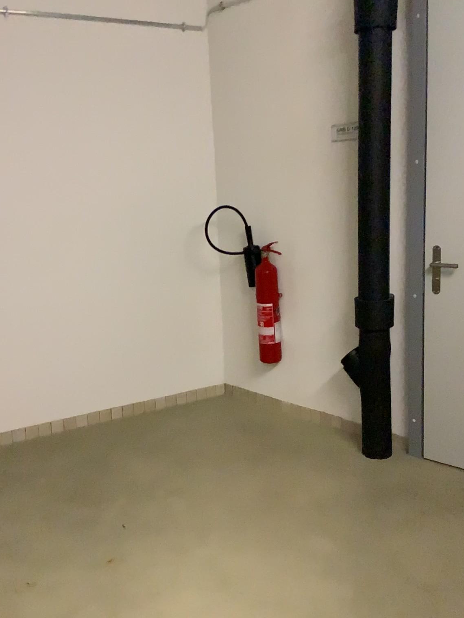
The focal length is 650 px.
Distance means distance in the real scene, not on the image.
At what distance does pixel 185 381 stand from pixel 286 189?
1444mm

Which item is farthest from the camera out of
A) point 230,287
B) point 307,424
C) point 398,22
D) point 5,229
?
point 230,287

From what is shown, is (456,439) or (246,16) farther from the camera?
(246,16)

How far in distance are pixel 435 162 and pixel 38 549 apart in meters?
2.42

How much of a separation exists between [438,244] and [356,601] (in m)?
1.62

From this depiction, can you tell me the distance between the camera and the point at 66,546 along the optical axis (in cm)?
268

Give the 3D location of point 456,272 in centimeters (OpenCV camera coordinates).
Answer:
(105, -17, 304)

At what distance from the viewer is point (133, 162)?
152 inches

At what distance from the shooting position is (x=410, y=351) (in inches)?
129

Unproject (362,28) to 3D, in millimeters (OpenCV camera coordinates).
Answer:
(600, -1294, 2962)

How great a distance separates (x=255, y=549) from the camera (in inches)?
103

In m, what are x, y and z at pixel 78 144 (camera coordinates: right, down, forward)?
(-0.88, -0.95, 3.69)

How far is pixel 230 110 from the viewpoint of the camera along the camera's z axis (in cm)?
394

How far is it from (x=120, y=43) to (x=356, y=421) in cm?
256

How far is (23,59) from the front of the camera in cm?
346

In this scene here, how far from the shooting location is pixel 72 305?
383 cm

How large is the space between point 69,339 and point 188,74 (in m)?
1.79

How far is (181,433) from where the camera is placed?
377cm

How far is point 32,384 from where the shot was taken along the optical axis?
149 inches

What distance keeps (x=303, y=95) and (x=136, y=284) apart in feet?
4.93

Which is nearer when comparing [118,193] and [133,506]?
[133,506]

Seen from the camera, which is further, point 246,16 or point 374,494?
point 246,16

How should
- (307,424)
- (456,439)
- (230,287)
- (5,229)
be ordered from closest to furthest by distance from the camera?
(456,439) → (5,229) → (307,424) → (230,287)
